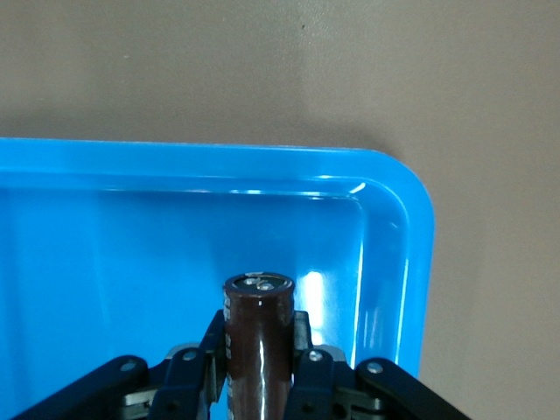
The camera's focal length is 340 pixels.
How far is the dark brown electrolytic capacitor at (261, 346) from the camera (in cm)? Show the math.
Actual span ≈ 2.6 cm
Endpoints: (226, 346), (293, 346)
Span in the image = 293 - 226 = 67 px
Distance from the camera = focal length × actual span / span in the image = 340 × 2.6 / 67 = 13.2 cm
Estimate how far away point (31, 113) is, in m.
0.172
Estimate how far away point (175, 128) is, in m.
0.174
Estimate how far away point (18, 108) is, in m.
0.172
